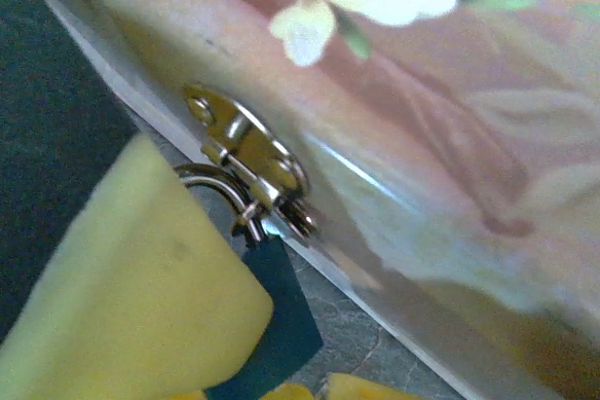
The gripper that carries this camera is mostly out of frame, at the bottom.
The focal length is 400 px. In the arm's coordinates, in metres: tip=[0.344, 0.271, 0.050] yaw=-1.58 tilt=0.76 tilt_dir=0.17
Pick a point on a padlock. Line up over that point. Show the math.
Padlock: at (276, 318)
Going straight down, the gripper lands at: (277, 393)
Gap right in the picture ≈ 0.006 m
Gap up in the picture ≈ 0.014 m
Picture right, in the arm's axes = (cos(yaw), sin(yaw)) = (cos(-1.58), sin(-1.58)) = (-0.009, -1.000)
Picture up, in the arm's axes = (-sin(yaw), cos(yaw)) = (1.000, -0.009)
Move = gap right · picture right + gap up · picture up = 0.006 · (-0.009, -1.000) + 0.014 · (1.000, -0.009) = (0.014, -0.006) m
New position = tip + move = (0.344, 0.271) + (0.014, -0.006) = (0.358, 0.265) m
Length of the move = √(0.014² + (-0.006)²) = 0.015 m
Lined up to begin with (within 0.02 m)? 0.015 < 0.02, so yes
